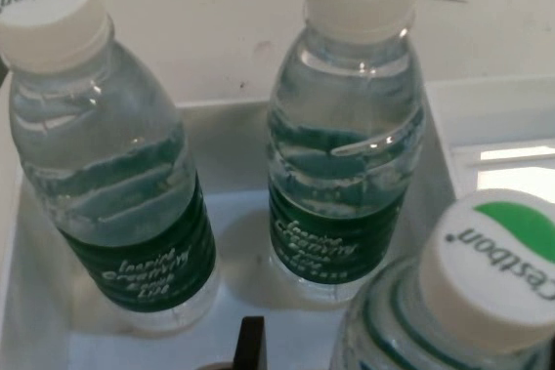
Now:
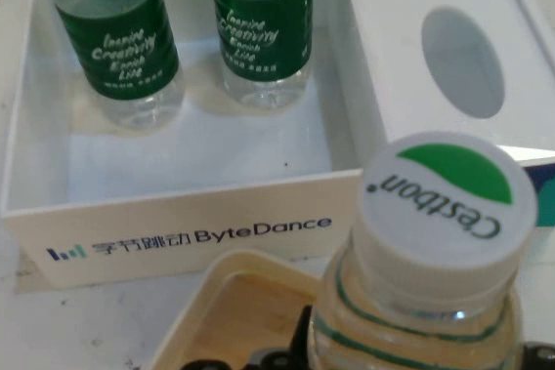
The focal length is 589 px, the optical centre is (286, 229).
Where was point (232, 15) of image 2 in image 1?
[296, 225]
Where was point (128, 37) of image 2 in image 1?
[154, 261]
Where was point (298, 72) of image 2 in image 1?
[371, 271]
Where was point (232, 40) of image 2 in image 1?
[291, 245]
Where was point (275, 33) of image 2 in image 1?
[352, 247]
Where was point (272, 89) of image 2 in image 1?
[338, 288]
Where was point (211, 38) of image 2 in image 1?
[253, 189]
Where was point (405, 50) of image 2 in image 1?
hidden
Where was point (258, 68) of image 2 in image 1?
[323, 274]
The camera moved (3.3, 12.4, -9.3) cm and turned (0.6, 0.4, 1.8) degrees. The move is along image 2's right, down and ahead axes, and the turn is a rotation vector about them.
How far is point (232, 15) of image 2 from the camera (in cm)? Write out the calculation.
In image 1: (296, 225)
Lens distortion: small
Corrected for the turn = (296, 225) rotated by (-0.6, -0.4, -1.8) degrees = (292, 231)
Shift in y = 231 − 15 = 216 px
Pixels from centre = 231 − 229 = 2 px
Depth = (focal length × move down − pixels from centre × move ahead) ÷ shift = (589 × 12.4 − 2 × (-9.3)) ÷ 216 = (7303.6 − (-18.6)) ÷ 216 = 7322.2 ÷ 216 = 33.9 cm
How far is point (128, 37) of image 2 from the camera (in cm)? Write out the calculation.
In image 1: (154, 261)
Lens distortion: small
Corrected for the turn = (154, 261) rotated by (-0.6, -0.4, -1.8) degrees = (151, 271)
Shift in y = 271 − 37 = 234 px
Pixels from centre = 271 − 229 = 42 px
Depth = (focal length × move down − pixels from centre × move ahead) ÷ shift = (589 × 12.4 − 42 × (-9.3)) ÷ 234 = (7303.6 − (-390.6)) ÷ 234 = 7694.2 ÷ 234 = 32.9 cm
